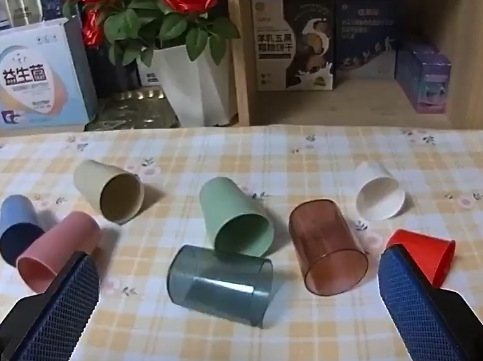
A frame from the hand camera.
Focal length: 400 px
Q: Which way across the photo must the brown tumbler be dragged so that it reaches the beige cup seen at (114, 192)? Answer right or left.
A: left
Q: Horizontally in the photo, is the path from the rose pot seen at (200, 90) to the beige cup to the right or to the left?
A: left
Q: With fingers that open to 0.1 m, is the brown tumbler narrow enough for the gripper to close around it? Return a boolean.
A: True
